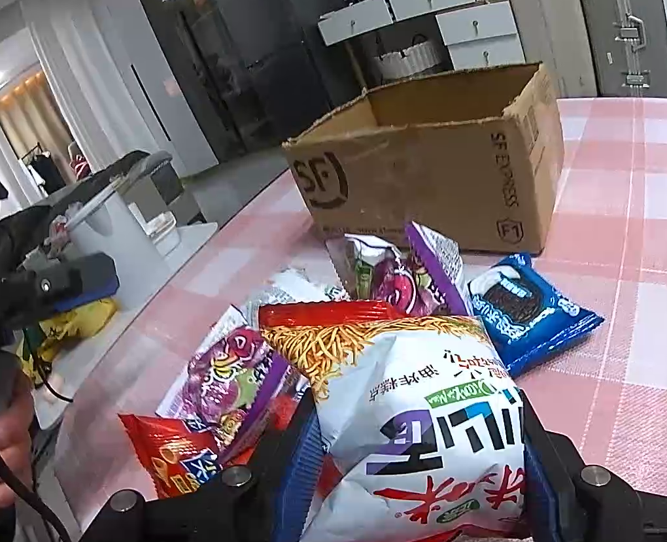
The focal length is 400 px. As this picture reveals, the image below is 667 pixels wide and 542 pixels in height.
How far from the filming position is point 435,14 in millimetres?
1707

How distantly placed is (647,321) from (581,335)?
5.1 cm

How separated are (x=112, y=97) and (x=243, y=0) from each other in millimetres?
1819

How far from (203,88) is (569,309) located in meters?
3.438

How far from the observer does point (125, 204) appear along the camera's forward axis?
79.4 cm

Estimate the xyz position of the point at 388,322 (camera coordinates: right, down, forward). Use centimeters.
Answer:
(1.7, 1.6, 12.1)

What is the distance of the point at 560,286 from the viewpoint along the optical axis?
0.783 ft

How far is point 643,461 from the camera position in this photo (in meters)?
0.130

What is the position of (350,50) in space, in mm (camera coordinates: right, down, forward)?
(41, -1307, 2122)

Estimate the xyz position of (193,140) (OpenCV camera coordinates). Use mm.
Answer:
(-1319, -1193, 3405)

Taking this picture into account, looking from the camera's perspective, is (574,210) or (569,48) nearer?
(574,210)

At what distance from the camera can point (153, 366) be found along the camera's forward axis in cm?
39.1

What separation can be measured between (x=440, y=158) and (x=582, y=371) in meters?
0.166

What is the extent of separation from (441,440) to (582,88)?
1.995 metres

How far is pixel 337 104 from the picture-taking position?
2.349 metres

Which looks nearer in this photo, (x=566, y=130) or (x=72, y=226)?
(x=566, y=130)

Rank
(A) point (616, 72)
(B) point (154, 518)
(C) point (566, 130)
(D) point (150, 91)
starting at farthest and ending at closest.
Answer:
(D) point (150, 91) → (A) point (616, 72) → (C) point (566, 130) → (B) point (154, 518)

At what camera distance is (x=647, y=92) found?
1.266 m

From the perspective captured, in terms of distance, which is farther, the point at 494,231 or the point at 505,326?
the point at 494,231

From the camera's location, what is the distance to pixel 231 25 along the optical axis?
2336mm

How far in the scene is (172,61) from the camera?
2.919 m

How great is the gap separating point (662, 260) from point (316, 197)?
294 mm

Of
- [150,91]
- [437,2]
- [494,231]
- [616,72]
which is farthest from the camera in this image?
[150,91]
